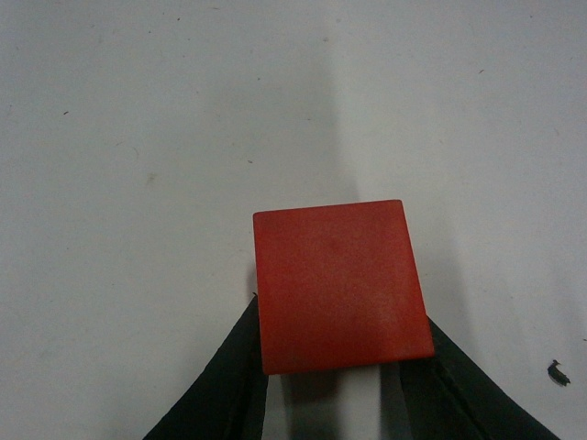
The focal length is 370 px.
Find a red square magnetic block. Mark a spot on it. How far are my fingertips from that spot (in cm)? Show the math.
Where the fingertips would meet: at (335, 312), depth ≈ 10.1 cm
Red square magnetic block: at (341, 304), depth ≈ 7.6 cm
Forward = object depth - fingertip depth = 7.6 - 10.1 = -2.5 cm
Right of the fingertips ≈ -0.1 cm
Down from the fingertips ≈ -0.7 cm
Total distance = √(forward² + right² + down²) = √((-2.5)² + (-0.1)² + (-0.7)²) = 2.6 cm
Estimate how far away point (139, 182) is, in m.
0.13
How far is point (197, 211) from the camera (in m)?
0.12
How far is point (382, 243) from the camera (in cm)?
8.1
